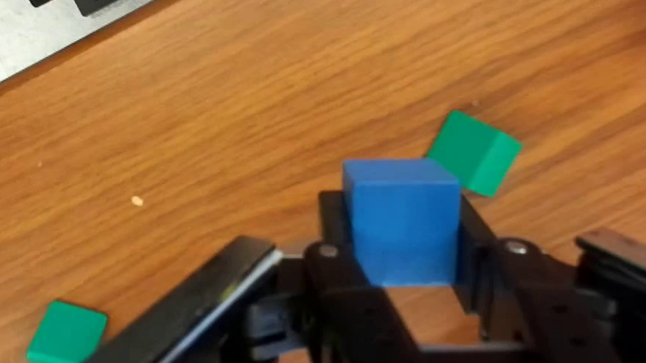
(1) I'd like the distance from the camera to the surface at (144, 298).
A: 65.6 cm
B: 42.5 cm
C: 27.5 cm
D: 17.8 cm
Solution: C: 27.5 cm
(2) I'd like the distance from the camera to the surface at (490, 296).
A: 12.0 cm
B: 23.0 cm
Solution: A: 12.0 cm
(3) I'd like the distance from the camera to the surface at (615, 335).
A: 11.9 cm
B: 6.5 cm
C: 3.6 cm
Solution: A: 11.9 cm
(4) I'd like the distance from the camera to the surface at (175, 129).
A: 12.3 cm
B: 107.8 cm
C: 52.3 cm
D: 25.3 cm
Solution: D: 25.3 cm
